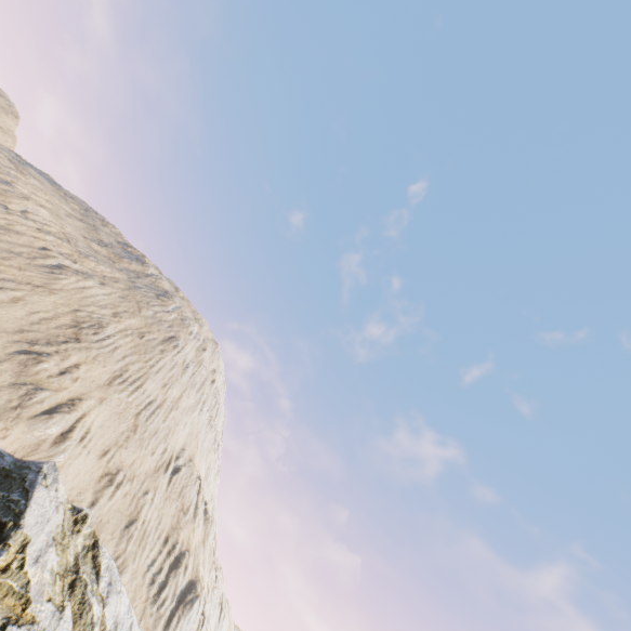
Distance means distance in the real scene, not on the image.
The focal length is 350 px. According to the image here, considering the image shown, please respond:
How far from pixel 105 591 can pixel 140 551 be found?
25410mm

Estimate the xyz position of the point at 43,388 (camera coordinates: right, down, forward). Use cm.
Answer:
(-2428, 648, 3144)

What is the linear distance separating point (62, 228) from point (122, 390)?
27180mm

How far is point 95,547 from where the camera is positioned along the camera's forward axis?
1540 centimetres

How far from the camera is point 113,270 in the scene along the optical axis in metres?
58.3

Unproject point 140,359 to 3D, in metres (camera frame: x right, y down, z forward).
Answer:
(-25.16, 6.37, 49.94)

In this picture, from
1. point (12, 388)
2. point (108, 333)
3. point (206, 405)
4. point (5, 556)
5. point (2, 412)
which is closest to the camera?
point (5, 556)

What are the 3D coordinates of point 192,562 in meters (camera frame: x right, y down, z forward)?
(-15.15, 29.95, 42.23)

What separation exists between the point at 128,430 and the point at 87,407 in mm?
7325

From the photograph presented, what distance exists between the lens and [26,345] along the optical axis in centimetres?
3264

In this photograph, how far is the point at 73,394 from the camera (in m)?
35.0

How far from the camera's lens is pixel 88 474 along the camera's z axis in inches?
1304

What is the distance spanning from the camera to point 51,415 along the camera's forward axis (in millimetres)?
30319

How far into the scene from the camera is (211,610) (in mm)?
46087

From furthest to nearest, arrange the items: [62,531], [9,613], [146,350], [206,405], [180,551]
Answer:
[206,405]
[146,350]
[180,551]
[62,531]
[9,613]

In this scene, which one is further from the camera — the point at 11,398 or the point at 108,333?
the point at 108,333

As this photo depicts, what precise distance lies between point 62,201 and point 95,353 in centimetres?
3899

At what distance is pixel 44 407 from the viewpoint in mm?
30705

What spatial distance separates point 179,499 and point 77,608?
36.9 meters

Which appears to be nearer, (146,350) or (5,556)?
(5,556)

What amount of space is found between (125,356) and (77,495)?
1951 cm

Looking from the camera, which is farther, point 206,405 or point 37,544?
point 206,405

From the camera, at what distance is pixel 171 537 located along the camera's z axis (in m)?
41.0
